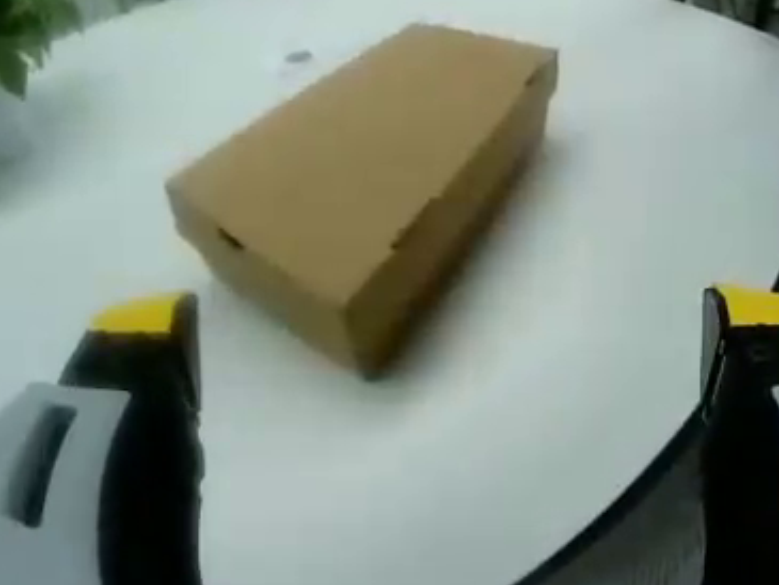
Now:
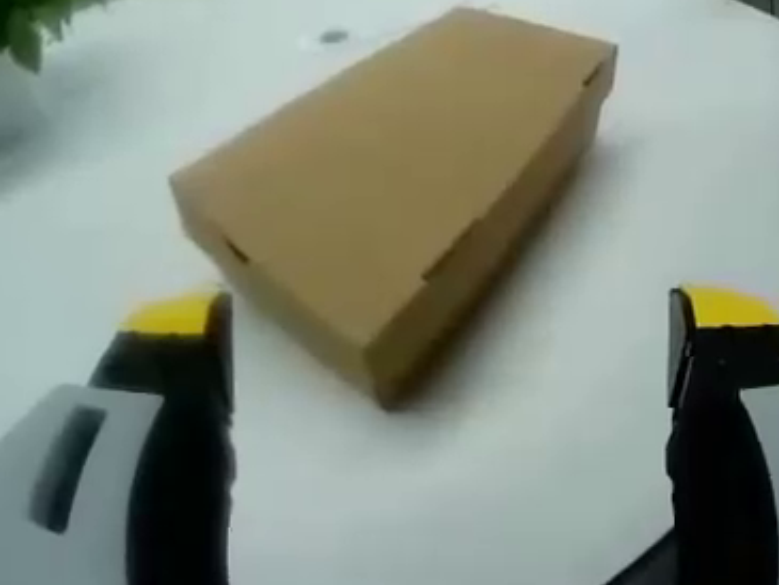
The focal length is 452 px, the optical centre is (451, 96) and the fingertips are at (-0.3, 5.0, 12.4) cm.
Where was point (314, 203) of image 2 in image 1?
[293, 193]
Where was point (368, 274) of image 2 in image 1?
[343, 245]
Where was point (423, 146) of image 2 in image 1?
[385, 142]
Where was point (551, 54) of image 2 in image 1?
[499, 61]
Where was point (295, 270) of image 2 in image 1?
[279, 245]
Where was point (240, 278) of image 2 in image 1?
[226, 267]
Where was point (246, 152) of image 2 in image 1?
[231, 159]
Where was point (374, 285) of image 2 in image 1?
[349, 255]
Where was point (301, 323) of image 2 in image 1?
[285, 301]
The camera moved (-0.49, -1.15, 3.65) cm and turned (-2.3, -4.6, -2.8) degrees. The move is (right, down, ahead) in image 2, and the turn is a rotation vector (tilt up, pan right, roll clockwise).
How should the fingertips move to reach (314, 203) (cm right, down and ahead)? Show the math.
Match in image 1: (293, 193)
Lens distortion: small
Corrected for the turn = (293, 193) rotated by (2.3, 4.6, 2.8) degrees = (330, 165)
Disparity in y = 165 − 203 = -38 px
Pixels from centre = 165 − 96 = 69 px
Depth = (focal length × move down − pixels from centre × move ahead) ÷ disparity = (452 × (-1.15) − 69 × 3.65) ÷ (-38) = (-519.8 − 251.85) ÷ (-38) = -771.65 ÷ (-38) = 20.3 cm
Right of the camera ≈ -6.5 cm
Down from the camera ≈ 5.1 cm
Offset = (right, down, depth) − fingertips = (-6.5, 5.1, 20.3) − (-0.3, 5.0, 12.4) = (-6.2, 0.1, 7.9) cm
Between the fingers? no
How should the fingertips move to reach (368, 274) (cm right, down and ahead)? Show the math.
Match in image 1: (343, 245)
Lens distortion: small
Corrected for the turn = (343, 245) rotated by (2.3, 4.6, 2.8) degrees = (375, 219)
Disparity in y = 219 − 274 = -55 px
Pixels from centre = 219 − 96 = 123 px
Depth = (focal length × move down − pixels from centre × move ahead) ÷ disparity = (452 × (-1.15) − 123 × 3.65) ÷ (-55) = (-519.8 − 448.95) ÷ (-55) = -968.75 ÷ (-55) = 17.6 cm
Right of the camera ≈ -3.5 cm
Down from the camera ≈ 7.4 cm
Offset = (right, down, depth) − fingertips = (-3.5, 7.4, 17.6) − (-0.3, 5.0, 12.4) = (-3.2, 2.4, 5.2) cm
Between the fingers? no
